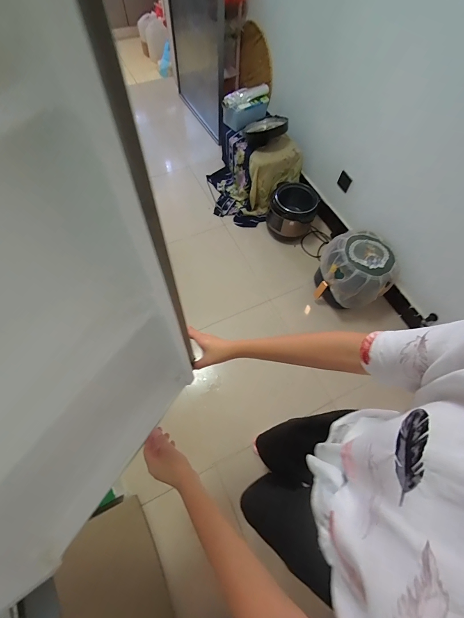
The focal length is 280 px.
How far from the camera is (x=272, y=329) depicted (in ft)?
5.363

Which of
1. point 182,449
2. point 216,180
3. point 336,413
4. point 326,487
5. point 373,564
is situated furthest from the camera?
point 216,180

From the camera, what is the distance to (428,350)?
28.8cm

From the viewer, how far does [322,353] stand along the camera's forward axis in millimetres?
444

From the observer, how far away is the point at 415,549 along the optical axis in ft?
0.710

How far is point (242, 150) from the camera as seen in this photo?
1554 mm

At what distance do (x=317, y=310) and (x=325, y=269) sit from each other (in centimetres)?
27.9

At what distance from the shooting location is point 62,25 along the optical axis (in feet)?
4.439

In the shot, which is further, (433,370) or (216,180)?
(216,180)

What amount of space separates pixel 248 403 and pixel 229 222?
1.069 m

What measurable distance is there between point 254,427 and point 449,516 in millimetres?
1156

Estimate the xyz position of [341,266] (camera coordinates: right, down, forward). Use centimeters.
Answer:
(49.9, -19.6, 128.1)

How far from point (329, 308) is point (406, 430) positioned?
52.69 inches

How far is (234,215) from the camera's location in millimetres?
1752

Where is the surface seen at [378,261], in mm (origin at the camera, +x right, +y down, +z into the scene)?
(649, -215, 1250)

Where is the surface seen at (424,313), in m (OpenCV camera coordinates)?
(0.940, 0.020, 1.373)

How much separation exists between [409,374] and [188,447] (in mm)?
1142

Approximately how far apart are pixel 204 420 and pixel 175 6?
2.460 metres

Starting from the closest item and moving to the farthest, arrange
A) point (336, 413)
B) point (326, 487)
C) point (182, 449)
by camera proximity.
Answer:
point (326, 487), point (336, 413), point (182, 449)

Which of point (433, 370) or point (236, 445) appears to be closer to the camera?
point (433, 370)

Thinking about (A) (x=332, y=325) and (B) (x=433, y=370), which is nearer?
(B) (x=433, y=370)

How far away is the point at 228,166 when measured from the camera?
1830 millimetres

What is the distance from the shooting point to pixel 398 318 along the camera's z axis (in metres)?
1.506
